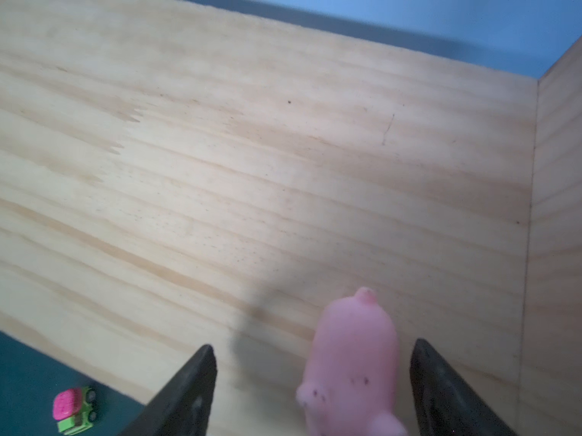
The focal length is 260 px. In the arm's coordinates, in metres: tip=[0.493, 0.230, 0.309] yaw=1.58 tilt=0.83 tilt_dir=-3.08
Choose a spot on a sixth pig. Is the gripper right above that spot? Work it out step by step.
Sixth pig: pixel (351, 376)
Where the gripper would land: (304, 356)
Gap right in the picture: about 0.015 m
Gap up in the picture: about -0.003 m
Picture right, in the arm's axes = (cos(yaw), sin(yaw)) = (cos(1.58), sin(1.58)) = (-0.009, 1.000)
Picture up, in the arm's axes = (-sin(yaw), cos(yaw)) = (-1.000, -0.009)
Move = gap right * picture right + gap up * picture up = 0.015 * (-0.009, 1.000) + (-0.003) * (-1.000, -0.009) = (0.003, 0.015) m
Goal = tip + move = (0.493, 0.230) + (0.003, 0.015) = (0.496, 0.245) m
Length of the move = sqrt(0.003^2 + 0.015^2) = 0.015 m
Lined up (within 0.02 m)? 0.015 < 0.02, so yes
